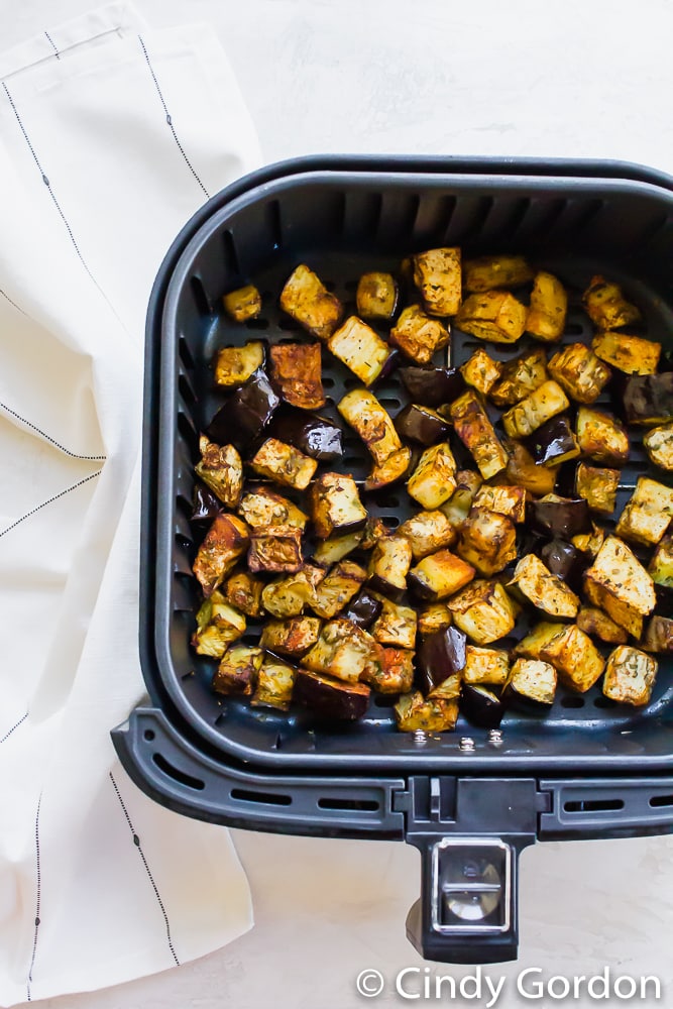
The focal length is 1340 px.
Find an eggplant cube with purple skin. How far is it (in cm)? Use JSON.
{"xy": [630, 676], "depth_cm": 54.0}
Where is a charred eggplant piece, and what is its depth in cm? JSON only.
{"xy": [245, 413], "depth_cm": 53.8}
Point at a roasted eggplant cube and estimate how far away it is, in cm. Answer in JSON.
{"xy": [621, 585], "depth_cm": 53.9}
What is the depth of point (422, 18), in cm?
60.0
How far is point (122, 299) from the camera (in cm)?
57.8
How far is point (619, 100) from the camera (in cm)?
59.7
